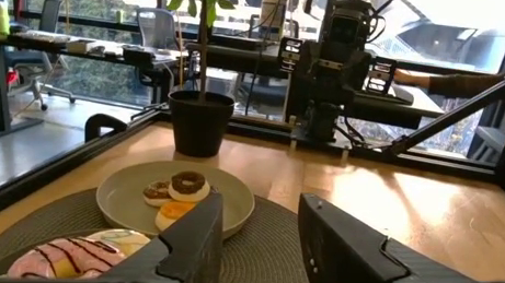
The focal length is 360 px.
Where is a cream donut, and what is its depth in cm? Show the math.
Pixel: (190, 188)
Edge pixels: (169, 187), (209, 187)
Apparent span = 209 - 169 = 40 px
Real span ≈ 4.9 cm
Depth = focal length · real span / apparent span = 360 · 4.9 / 40 = 44.1 cm
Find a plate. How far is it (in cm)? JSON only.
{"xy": [129, 214], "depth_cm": 42.3}
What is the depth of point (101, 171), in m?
0.53
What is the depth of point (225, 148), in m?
0.69
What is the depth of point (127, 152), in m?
0.62
